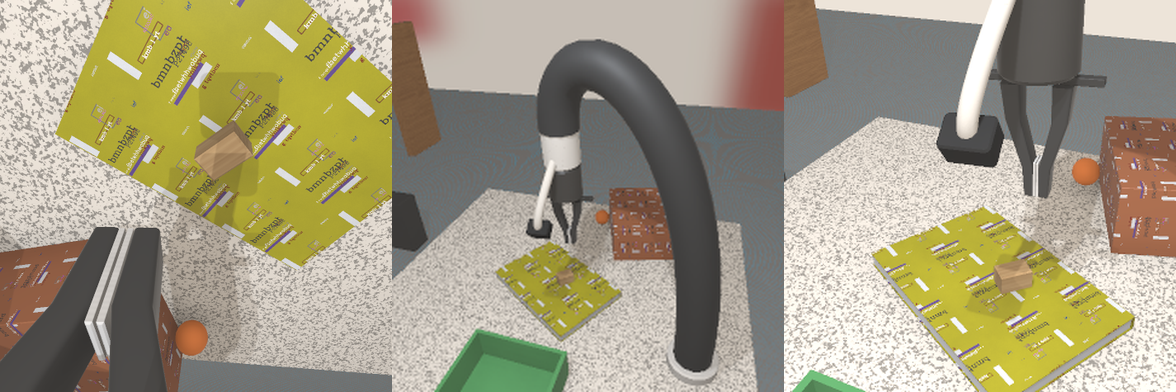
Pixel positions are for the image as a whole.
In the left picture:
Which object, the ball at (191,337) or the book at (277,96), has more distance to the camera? the ball
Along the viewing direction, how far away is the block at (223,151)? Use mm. 206 mm
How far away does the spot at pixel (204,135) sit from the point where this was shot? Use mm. 226 mm
